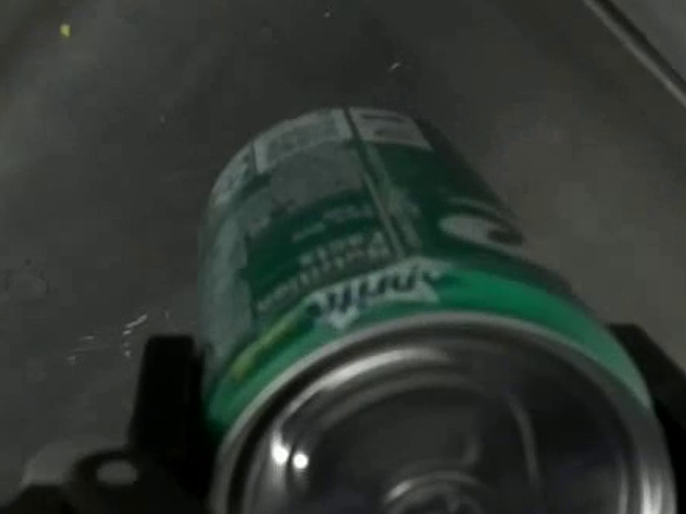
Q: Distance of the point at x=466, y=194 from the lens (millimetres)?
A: It's about 165 mm away.
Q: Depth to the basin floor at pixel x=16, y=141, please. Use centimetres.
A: The basin floor at pixel x=16, y=141 sits about 37 cm away.
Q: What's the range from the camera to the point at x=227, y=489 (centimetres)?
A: About 14 cm.
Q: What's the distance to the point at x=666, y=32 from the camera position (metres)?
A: Somewhere near 0.25 m.
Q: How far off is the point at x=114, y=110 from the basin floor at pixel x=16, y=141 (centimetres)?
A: It comes to 3 cm.
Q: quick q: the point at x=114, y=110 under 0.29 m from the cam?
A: no
